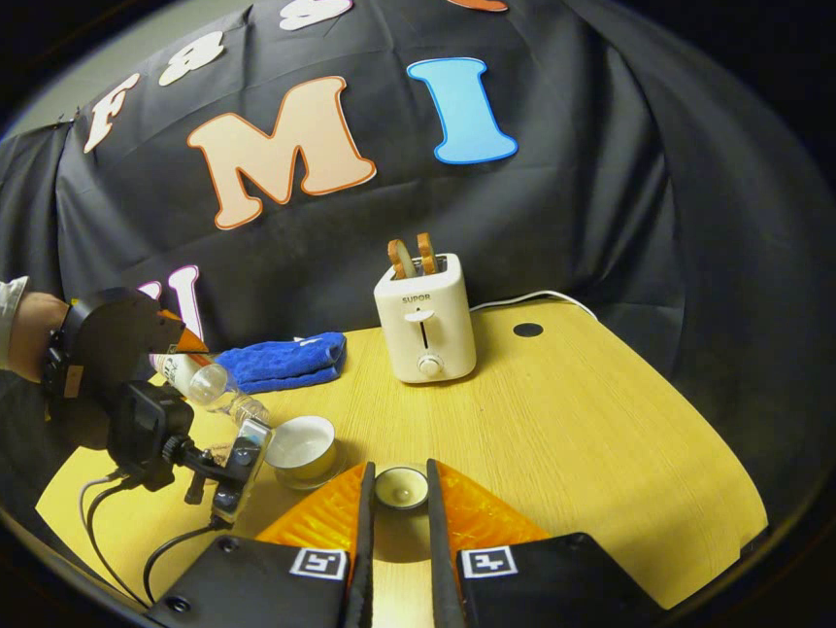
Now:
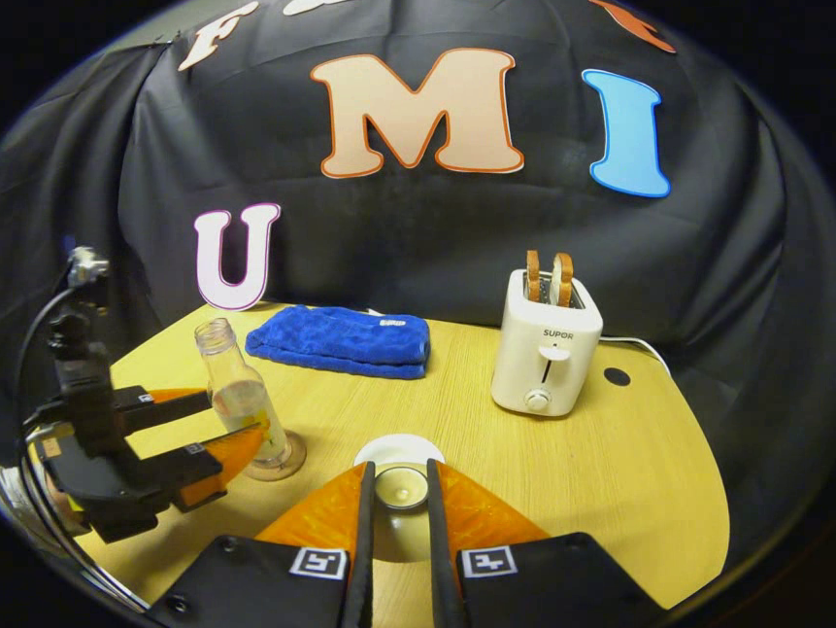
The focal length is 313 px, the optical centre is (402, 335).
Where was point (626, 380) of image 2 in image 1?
[539, 330]
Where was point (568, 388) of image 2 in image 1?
[453, 346]
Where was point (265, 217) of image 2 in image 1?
[187, 278]
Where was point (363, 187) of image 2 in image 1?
[254, 230]
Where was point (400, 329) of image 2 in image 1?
[316, 343]
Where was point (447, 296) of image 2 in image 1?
[355, 307]
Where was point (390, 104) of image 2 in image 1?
[254, 153]
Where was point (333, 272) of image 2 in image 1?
[255, 312]
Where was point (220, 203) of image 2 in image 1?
[149, 275]
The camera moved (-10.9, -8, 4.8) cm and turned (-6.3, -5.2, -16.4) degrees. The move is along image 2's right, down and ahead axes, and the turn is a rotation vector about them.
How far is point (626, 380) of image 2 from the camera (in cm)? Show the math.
In image 1: (539, 330)
Lens distortion: too large to triangulate
Depth by eye ≈ 45.5 cm
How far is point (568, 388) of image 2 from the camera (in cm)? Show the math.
In image 1: (453, 346)
Lens distortion: too large to triangulate
Depth by eye ≈ 36.2 cm
